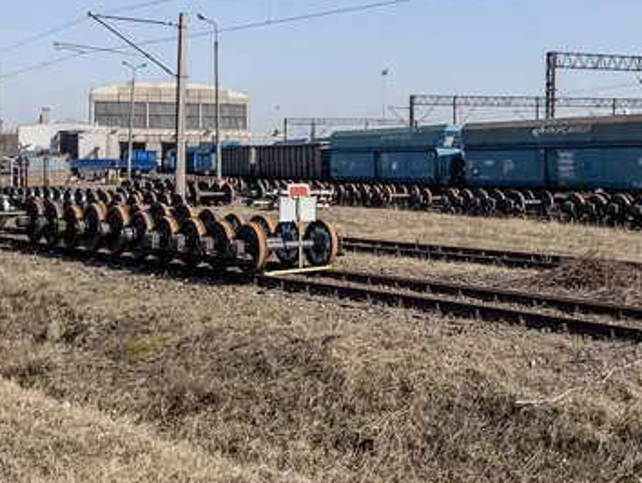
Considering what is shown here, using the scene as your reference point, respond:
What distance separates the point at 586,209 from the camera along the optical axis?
27076 millimetres

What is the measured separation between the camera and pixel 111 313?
497 inches

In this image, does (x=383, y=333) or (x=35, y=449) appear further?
(x=383, y=333)

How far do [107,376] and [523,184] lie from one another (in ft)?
79.3

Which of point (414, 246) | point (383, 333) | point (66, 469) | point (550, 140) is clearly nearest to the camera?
point (66, 469)

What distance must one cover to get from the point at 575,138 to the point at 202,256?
18.8m

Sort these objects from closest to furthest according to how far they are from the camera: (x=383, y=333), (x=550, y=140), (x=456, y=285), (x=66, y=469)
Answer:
(x=66, y=469)
(x=383, y=333)
(x=456, y=285)
(x=550, y=140)

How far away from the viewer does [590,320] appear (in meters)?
10.4

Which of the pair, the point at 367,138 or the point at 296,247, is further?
the point at 367,138

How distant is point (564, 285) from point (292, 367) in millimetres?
5863

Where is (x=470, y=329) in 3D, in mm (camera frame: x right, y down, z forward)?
(1729, 1015, 10471)

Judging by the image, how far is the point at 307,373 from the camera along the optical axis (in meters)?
9.19

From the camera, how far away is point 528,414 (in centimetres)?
747

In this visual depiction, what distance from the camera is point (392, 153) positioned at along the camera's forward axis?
39.8m

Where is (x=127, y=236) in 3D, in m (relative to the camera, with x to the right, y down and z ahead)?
(-3.51, -0.09, 16.92)

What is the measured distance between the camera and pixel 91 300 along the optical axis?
13526mm

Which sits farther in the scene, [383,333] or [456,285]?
[456,285]

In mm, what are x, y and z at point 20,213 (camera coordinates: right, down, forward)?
(-7547, -729, 23586)

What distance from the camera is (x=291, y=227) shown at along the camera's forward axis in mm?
15629

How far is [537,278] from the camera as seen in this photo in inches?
565

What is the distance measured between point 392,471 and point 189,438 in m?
2.16

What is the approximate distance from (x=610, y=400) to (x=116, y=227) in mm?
12285

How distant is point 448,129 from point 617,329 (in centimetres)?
2804
